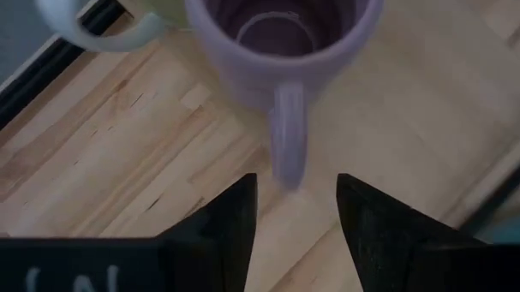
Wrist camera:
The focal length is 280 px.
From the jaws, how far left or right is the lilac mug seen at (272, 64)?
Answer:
Left by 0.5 inches.
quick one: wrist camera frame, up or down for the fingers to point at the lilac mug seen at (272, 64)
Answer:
Up.
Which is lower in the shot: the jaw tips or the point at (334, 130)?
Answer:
The jaw tips.
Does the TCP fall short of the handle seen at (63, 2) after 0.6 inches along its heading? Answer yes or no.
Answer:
Yes.
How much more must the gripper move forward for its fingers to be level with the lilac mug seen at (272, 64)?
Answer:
~0.7 inches.
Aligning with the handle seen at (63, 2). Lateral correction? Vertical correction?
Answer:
Left by 3.8 inches, up by 2.8 inches.
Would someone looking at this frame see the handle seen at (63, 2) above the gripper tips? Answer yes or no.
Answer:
Yes.
